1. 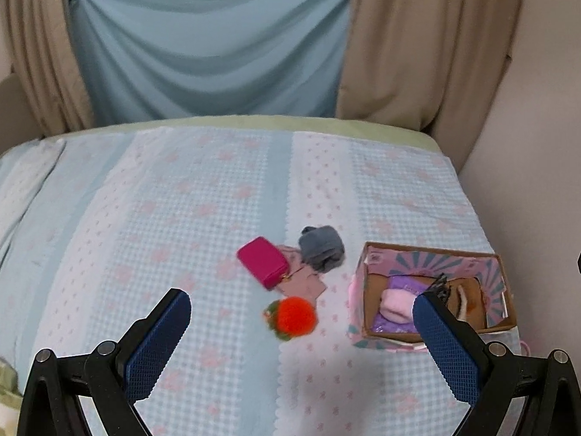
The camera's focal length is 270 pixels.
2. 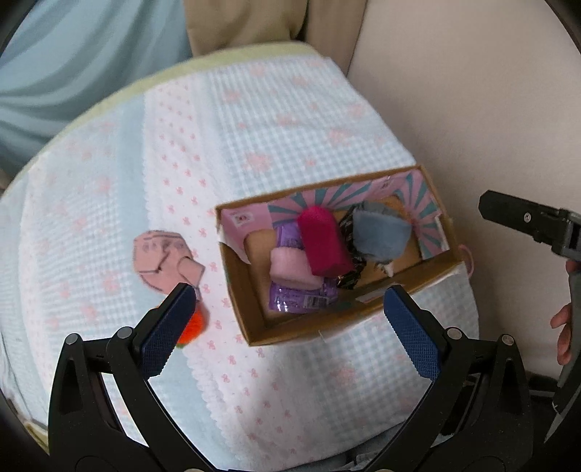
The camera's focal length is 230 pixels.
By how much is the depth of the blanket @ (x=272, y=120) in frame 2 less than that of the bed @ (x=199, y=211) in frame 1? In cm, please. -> 19.7 cm
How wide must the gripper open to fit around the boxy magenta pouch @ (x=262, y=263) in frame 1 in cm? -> roughly 10.1 cm
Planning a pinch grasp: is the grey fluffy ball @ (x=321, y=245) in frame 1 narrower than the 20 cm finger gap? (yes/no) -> yes
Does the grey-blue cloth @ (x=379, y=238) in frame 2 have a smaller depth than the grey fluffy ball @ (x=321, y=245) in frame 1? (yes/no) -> yes
